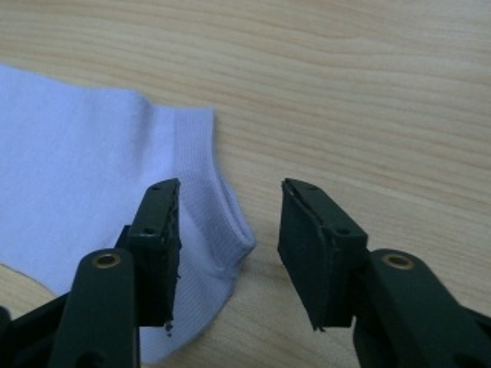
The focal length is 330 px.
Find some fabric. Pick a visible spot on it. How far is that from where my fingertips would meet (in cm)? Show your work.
Where the fingertips would meet: pixel (228, 203), depth ~ 11.2 cm
Fabric: pixel (22, 157), depth ~ 13.9 cm
Forward = object depth - fingertip depth = 13.9 - 11.2 = 2.7 cm
Right of the fingertips ~ -8.4 cm
Down from the fingertips ~ -1.8 cm
Total distance = sqrt(forward**2 + right**2 + down**2) = sqrt(2.7**2 + (-8.4)**2 + (-1.8)**2) = 9.0 cm
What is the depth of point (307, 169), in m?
0.132
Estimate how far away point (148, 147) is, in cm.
13.3
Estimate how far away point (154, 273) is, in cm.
7.1
